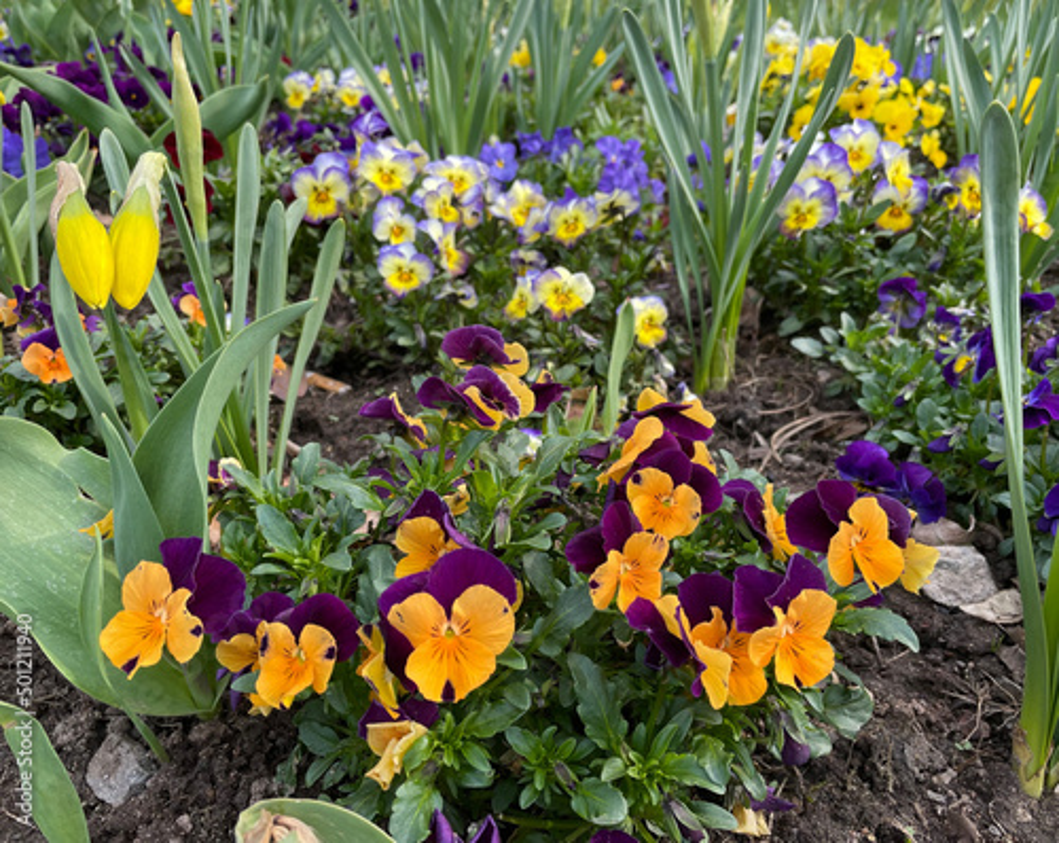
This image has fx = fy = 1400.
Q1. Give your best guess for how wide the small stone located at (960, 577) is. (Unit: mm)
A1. 31 mm

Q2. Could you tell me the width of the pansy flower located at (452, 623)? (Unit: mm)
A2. 47 mm

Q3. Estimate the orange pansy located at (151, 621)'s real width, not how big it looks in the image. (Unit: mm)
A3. 41 mm

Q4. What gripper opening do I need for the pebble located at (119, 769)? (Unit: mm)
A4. 24 mm

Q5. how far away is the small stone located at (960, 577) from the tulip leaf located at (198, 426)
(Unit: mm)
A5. 394 mm

